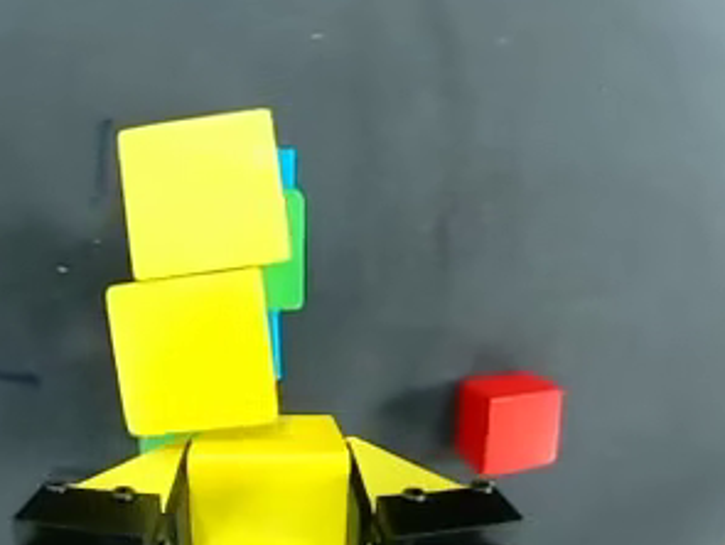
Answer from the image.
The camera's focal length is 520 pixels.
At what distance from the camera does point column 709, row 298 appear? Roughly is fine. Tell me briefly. 23 centimetres from the camera.
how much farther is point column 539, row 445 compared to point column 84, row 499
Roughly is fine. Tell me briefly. Something like 10 centimetres.
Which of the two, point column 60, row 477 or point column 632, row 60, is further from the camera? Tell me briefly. The farther one is point column 632, row 60.
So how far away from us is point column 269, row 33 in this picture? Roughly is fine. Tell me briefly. Estimated at 18 centimetres.
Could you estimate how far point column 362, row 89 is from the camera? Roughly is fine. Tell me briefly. Estimated at 19 centimetres.
